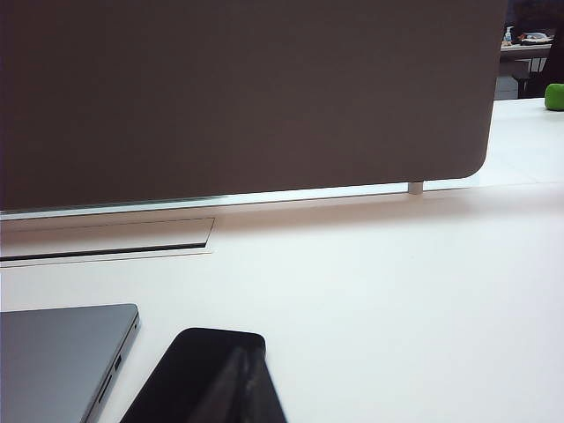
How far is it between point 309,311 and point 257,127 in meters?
0.296

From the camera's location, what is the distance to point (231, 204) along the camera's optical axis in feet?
2.158

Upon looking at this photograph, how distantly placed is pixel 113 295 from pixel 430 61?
493mm

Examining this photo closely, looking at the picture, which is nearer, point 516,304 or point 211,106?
point 516,304

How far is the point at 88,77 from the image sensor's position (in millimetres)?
540

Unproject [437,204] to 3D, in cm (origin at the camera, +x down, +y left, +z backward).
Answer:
(-0.8, -22.7, -60.5)

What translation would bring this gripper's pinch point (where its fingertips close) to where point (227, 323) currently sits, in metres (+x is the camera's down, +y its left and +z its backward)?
(0.070, 0.047, -0.284)

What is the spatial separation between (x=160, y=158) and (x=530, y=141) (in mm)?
789

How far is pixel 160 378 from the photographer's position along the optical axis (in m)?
0.309

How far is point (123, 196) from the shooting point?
2.057 feet

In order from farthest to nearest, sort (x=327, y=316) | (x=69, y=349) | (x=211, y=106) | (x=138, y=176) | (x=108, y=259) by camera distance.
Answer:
(x=138, y=176)
(x=211, y=106)
(x=108, y=259)
(x=327, y=316)
(x=69, y=349)

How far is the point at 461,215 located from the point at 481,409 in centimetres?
33.2

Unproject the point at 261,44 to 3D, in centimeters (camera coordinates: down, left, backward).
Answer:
(-21.7, 3.4, -52.6)

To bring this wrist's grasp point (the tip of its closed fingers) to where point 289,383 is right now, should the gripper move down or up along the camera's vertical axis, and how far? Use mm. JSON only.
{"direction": "down", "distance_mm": 97}

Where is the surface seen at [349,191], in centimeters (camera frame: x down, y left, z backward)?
(-3.1, -10.5, -67.6)

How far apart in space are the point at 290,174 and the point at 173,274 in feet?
0.788

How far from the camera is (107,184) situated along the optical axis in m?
0.616

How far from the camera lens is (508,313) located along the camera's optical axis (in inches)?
14.55

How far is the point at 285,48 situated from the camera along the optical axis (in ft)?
1.735

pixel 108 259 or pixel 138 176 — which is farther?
pixel 138 176

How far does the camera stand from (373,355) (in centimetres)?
33.2

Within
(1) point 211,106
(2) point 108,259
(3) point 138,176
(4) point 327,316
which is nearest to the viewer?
(4) point 327,316

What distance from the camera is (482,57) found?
542 mm

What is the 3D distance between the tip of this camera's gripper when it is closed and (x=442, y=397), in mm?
249

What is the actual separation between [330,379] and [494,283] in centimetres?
21.3

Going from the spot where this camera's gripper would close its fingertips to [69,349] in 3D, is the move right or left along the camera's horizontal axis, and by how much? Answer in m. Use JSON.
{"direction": "left", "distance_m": 0.171}
